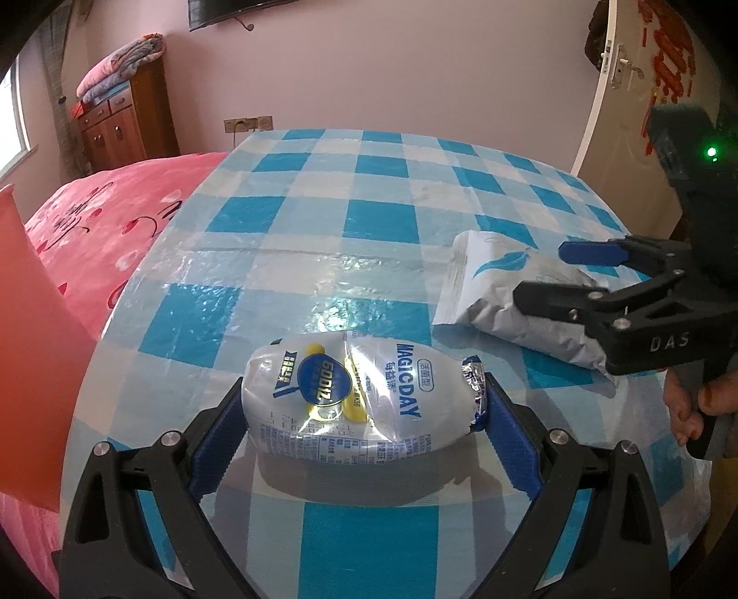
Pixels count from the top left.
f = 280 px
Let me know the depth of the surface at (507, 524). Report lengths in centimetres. 8.7 centimetres
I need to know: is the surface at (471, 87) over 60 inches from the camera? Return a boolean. False
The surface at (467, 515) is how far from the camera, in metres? 0.092 metres
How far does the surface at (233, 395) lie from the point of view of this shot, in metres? 0.092 metres
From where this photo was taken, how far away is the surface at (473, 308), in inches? 5.6 inches
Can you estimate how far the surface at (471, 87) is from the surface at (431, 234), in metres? 1.303 metres
